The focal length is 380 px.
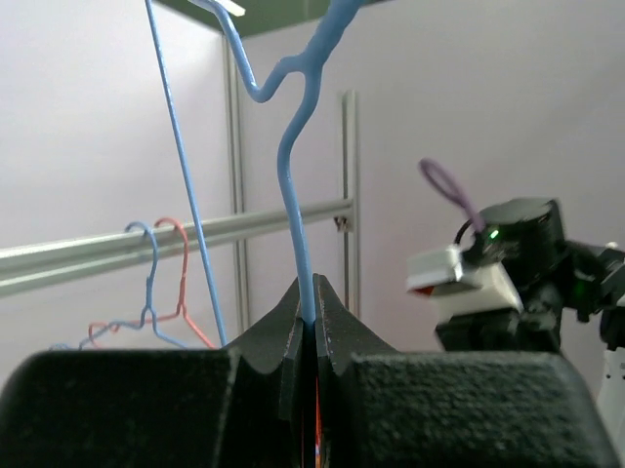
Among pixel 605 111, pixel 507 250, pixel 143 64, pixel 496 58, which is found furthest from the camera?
pixel 143 64

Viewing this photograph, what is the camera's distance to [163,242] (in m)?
0.38

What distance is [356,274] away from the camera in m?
0.82

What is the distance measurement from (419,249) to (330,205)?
24.1 centimetres

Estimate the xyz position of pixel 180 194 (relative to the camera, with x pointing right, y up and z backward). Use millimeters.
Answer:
(-305, 103, -867)

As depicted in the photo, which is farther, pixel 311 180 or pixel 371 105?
pixel 311 180

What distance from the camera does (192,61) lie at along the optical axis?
903mm

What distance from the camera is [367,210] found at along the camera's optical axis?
2.843 ft

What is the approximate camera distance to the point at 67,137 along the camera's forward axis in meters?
0.64

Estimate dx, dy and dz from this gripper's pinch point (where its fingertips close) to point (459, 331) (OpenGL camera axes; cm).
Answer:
(10.6, -4.9, -12.5)

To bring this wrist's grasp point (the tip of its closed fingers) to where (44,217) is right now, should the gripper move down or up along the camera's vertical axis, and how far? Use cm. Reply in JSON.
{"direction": "up", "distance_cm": 5.3}

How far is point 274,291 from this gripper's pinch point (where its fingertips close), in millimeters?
912

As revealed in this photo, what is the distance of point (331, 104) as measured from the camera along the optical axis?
86.3 cm

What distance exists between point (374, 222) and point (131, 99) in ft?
1.84

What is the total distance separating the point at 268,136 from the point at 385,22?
0.38m

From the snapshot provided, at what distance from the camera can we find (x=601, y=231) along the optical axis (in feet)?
2.20

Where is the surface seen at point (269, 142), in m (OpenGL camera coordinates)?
(-0.117, 0.251, -0.988)

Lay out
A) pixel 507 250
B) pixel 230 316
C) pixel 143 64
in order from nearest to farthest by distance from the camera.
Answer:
pixel 507 250 < pixel 143 64 < pixel 230 316

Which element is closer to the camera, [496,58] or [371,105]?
[496,58]

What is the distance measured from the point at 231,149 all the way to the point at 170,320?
1.526 feet

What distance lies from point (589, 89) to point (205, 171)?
0.80 meters

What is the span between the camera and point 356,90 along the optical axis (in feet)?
2.72

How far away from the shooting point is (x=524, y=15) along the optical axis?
2.198 feet

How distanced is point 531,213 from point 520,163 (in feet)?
1.55

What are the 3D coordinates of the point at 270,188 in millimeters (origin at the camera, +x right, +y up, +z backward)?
(-114, 135, -1005)

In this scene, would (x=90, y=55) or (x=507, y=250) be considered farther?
(x=90, y=55)

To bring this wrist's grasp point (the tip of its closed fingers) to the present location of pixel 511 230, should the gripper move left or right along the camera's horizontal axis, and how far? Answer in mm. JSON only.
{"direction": "right", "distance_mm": 157}
